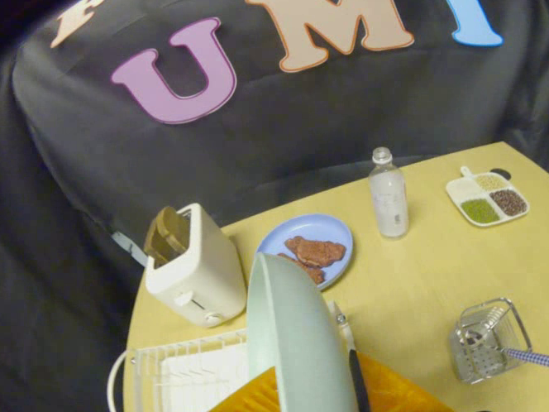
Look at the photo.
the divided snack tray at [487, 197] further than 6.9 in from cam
Yes.
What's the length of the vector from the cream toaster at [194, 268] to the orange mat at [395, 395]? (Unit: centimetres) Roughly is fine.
~36 cm
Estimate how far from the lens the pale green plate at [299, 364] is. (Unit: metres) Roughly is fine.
0.07 m from the camera.
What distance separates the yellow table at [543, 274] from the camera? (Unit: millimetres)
Roughly 264 mm.
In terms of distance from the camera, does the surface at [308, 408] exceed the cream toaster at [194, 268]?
No.
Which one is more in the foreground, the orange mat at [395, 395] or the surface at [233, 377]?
The orange mat at [395, 395] is closest.
